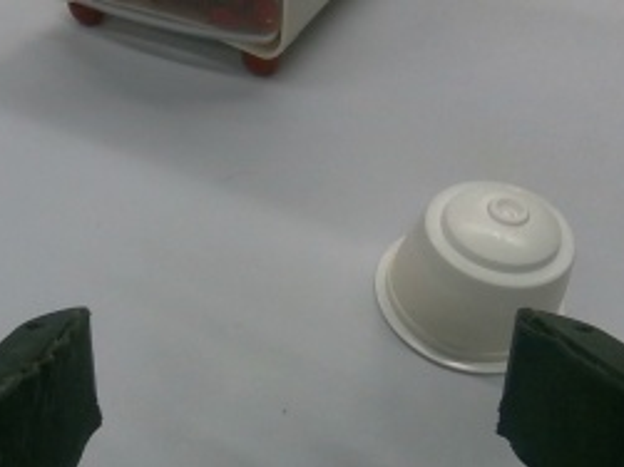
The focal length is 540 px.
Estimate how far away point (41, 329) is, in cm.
8.4
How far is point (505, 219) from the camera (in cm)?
13.0
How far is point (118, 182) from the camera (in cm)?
19.1
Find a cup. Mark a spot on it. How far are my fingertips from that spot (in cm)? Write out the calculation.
Where the fingertips would meet: pixel (290, 329), depth ~ 11.2 cm
Cup: pixel (478, 276), depth ~ 12.8 cm
Forward = object depth - fingertip depth = 12.8 - 11.2 = 1.6 cm
Right of the fingertips ~ 4.6 cm
Down from the fingertips ~ -1.1 cm
Distance = sqrt(forward**2 + right**2 + down**2) = sqrt(1.6**2 + 4.6**2 + (-1.1)**2) = 5.0 cm
